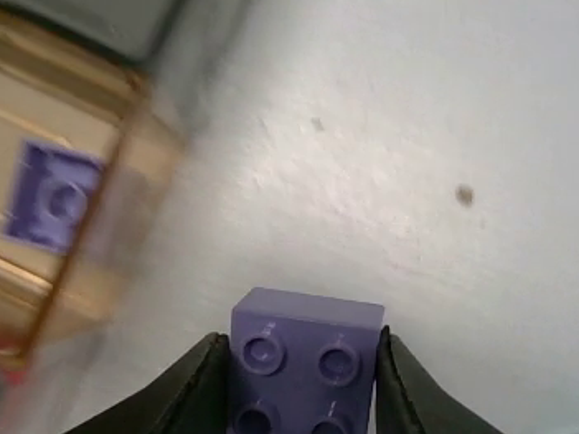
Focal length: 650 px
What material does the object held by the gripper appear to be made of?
It appears to be made of plastic.
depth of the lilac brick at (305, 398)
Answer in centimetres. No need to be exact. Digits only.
14
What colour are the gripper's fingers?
The gripper's fingers are black or dark grey.
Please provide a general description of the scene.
A dark gripper holds a purple toy brick with round studs above a pale, greyish-white surface marked by a few dark spots. To the upper left is a blurred, tan container-like object with a brown edge, within which another purple piece is visible.
